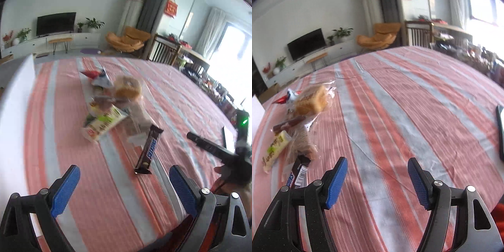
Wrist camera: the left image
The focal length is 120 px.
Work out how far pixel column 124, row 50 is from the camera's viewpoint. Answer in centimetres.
170.8
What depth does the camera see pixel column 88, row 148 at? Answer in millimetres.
215
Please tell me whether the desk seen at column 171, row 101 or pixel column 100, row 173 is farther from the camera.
desk seen at column 171, row 101
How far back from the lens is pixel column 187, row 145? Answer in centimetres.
28.5
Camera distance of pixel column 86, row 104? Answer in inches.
11.5
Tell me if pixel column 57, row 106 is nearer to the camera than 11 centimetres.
No.
